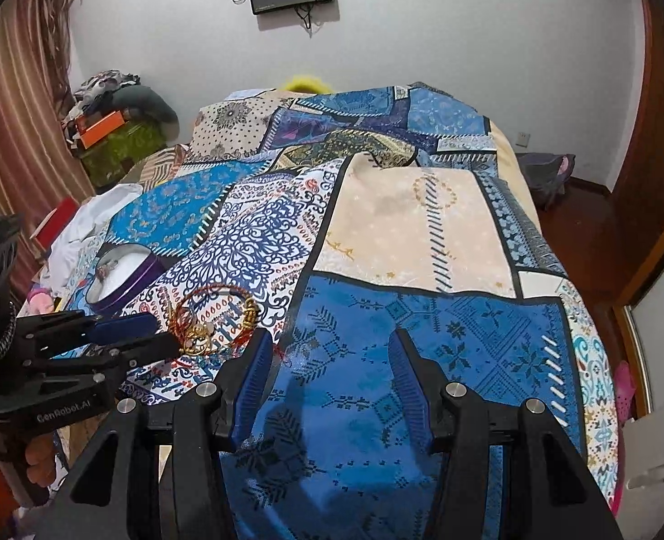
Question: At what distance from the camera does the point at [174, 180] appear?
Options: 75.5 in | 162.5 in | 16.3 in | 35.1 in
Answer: 16.3 in

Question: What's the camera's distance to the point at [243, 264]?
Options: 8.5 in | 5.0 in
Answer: 8.5 in

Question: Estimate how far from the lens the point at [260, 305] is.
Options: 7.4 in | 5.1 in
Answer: 7.4 in

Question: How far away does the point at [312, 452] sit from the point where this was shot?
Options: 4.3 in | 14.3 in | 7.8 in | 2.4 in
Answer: 4.3 in

